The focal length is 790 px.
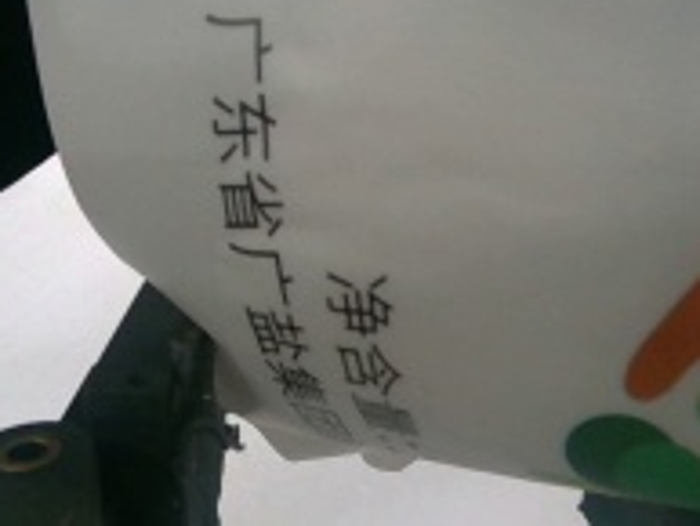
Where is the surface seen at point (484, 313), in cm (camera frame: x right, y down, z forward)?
(1.0, 0.4, 6.1)

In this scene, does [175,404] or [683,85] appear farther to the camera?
[175,404]

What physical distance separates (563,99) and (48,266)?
0.384 m

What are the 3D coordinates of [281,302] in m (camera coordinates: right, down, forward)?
(-0.006, 0.003, 0.067)

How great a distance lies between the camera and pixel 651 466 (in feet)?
0.208

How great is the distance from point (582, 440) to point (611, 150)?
0.024 metres

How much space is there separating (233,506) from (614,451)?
0.198 m

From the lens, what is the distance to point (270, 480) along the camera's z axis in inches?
9.83

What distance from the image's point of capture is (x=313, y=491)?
243mm

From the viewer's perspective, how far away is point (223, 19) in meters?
0.062

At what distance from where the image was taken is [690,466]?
62 millimetres

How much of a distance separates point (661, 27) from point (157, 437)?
5.2 cm

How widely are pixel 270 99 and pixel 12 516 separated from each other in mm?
38

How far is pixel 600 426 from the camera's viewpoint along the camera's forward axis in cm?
6.3

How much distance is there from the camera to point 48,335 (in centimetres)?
34.4

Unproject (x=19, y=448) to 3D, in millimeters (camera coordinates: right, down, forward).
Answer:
(-29, 16, 68)

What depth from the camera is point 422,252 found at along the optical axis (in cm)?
6.0

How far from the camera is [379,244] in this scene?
6.1 centimetres
